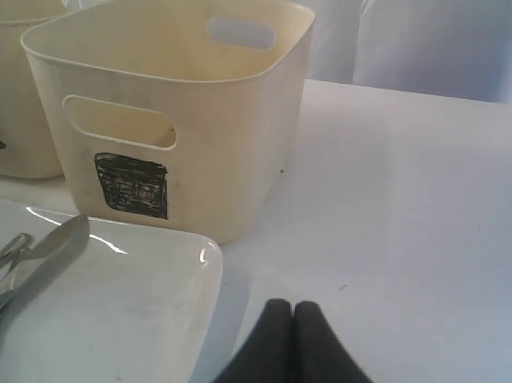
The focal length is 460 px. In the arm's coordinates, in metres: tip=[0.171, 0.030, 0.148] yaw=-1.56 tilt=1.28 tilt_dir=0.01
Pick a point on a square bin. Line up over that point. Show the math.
Square bin: at (179, 122)
Going straight down, the gripper lands: below the picture
Error right in the picture: about -0.070 m
Error up in the picture: about 0.196 m
Picture right, in the arm's axes = (cos(yaw), sin(yaw)) = (cos(-1.56), sin(-1.56)) = (0.011, -1.000)
Picture up, in the arm's axes = (-sin(yaw), cos(yaw)) = (1.000, 0.011)
Move = error right * picture right + error up * picture up = -0.070 * (0.011, -1.000) + 0.196 * (1.000, 0.011) = (0.195, 0.072) m
Goal = tip + move = (0.171, 0.030) + (0.195, 0.072) = (0.366, 0.102) m
Length of the move = sqrt(0.195^2 + 0.072^2) = 0.208 m
Lined up before moving (within 0.02 m)? 0.208 >= 0.02, so no
